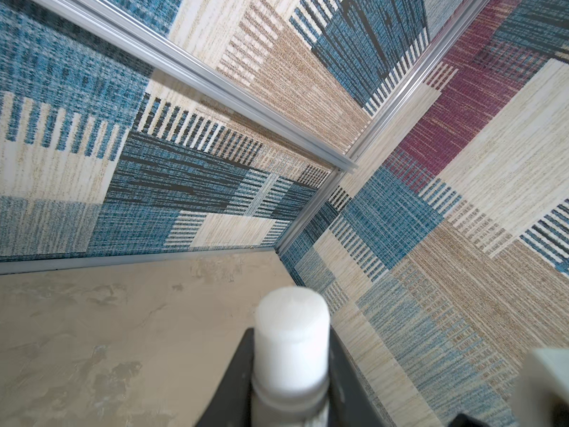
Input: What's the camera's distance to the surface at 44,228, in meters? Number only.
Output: 0.397
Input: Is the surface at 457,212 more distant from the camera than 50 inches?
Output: No.
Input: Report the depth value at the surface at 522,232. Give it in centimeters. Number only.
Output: 49.3
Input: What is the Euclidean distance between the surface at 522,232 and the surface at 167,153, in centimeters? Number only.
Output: 72.7
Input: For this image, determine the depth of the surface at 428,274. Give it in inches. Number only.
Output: 23.7
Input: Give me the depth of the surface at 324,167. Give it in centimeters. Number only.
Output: 72.6
